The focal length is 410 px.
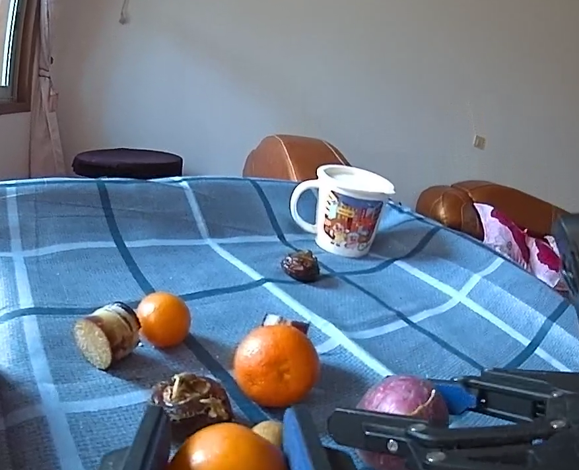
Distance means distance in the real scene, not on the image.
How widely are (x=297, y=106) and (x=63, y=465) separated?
2527 mm

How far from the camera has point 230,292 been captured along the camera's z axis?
344mm

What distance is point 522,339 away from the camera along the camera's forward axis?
36.9 centimetres

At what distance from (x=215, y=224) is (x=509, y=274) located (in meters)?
0.358

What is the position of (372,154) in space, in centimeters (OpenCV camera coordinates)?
(55.7, -54.7, 264.5)

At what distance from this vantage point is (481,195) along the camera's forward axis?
8.225 feet

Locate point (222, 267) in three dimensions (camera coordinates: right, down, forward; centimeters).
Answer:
(-6.5, 3.1, 39.1)

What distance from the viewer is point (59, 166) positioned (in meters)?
2.126

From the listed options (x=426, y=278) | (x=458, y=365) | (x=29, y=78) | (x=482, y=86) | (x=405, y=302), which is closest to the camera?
(x=458, y=365)

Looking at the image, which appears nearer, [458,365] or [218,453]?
[218,453]

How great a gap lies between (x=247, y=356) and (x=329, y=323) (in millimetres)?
120

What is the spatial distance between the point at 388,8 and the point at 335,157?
1552 millimetres

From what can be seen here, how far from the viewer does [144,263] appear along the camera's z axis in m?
0.361

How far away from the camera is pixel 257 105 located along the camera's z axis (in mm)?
2446

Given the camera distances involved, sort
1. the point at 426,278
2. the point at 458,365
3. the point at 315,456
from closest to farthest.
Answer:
the point at 315,456, the point at 458,365, the point at 426,278

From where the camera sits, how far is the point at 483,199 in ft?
8.191

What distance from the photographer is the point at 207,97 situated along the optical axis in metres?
2.384

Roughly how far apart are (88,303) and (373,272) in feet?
1.050

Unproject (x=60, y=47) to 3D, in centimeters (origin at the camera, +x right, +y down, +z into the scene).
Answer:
(-137.5, -128.9, 210.0)

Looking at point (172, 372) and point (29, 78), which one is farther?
point (29, 78)

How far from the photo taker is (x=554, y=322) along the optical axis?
1.196 feet

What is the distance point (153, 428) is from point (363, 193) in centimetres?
41.0

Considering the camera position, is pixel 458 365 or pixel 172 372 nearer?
pixel 172 372
